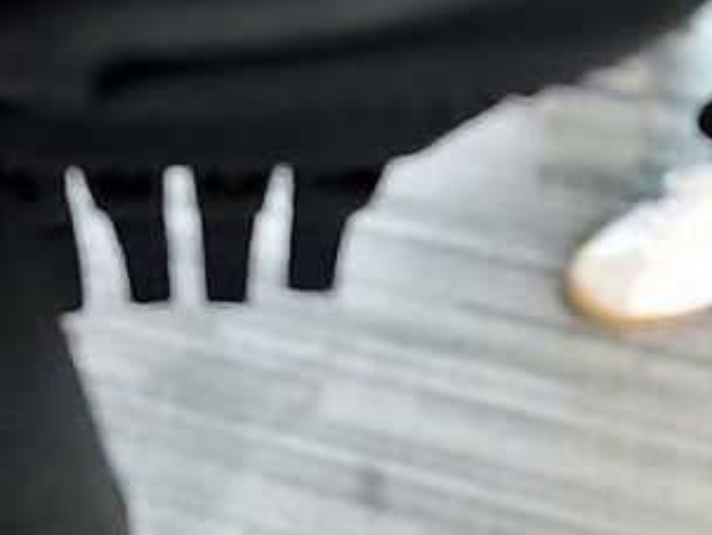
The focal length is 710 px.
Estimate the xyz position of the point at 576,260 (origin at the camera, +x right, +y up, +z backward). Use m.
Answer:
(0.193, 0.005, -0.691)

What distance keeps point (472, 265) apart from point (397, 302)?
3.25 inches

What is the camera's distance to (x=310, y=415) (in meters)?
0.600

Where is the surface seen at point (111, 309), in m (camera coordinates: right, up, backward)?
(-0.218, -0.038, -0.610)

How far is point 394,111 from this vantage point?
65 millimetres

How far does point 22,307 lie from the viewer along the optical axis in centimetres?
6.0

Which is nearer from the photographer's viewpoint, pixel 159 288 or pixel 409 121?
pixel 409 121

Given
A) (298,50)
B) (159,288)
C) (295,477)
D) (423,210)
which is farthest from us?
(423,210)

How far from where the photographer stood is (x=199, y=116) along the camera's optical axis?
2.37 inches

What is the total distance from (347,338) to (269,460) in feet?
0.426

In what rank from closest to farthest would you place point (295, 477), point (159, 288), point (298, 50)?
point (298, 50) < point (159, 288) < point (295, 477)

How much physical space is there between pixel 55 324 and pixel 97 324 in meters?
0.574

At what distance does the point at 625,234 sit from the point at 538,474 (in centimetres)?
23.0

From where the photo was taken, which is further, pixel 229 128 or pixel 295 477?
pixel 295 477

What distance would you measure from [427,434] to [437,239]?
7.40 inches

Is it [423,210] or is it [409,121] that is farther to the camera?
[423,210]

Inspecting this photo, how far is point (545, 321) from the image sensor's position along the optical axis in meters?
0.675

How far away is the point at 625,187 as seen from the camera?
0.754m

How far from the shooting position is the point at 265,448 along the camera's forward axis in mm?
580

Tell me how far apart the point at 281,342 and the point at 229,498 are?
14.2 cm

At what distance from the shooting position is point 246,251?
126mm

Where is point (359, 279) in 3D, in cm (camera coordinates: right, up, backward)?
(0.1, -1.1, -66.6)

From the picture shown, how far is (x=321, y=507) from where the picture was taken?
56.8 centimetres
